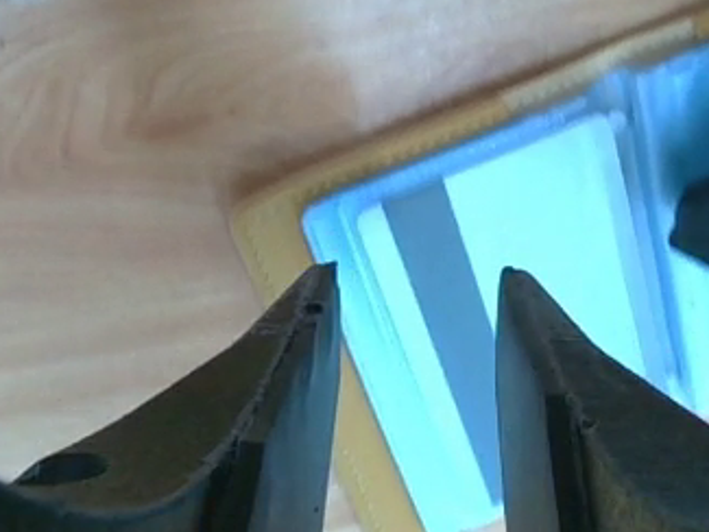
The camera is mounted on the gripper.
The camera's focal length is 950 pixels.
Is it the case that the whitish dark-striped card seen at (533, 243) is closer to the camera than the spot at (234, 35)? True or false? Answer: false
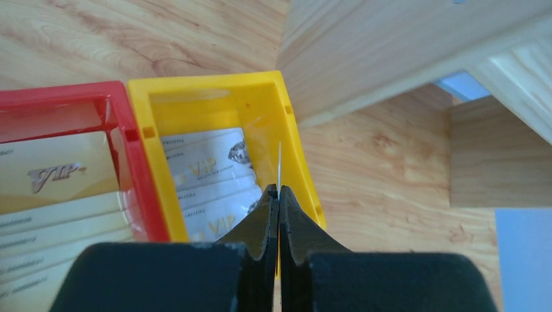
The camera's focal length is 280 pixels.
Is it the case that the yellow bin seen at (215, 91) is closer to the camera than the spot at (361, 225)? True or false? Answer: true
